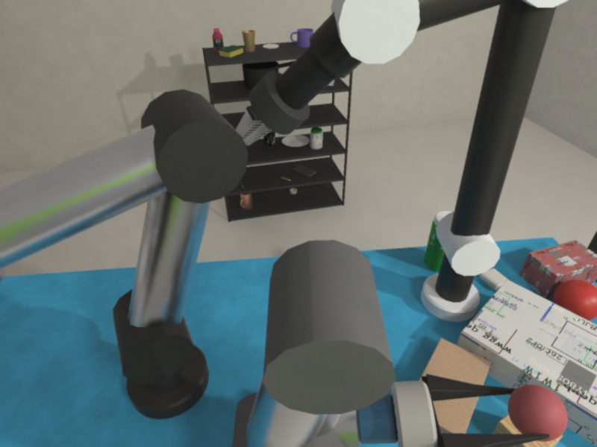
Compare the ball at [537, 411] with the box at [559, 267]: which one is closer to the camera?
the ball

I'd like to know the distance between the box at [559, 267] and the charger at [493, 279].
approx. 5.0 inches

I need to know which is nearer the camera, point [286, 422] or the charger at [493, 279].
point [286, 422]

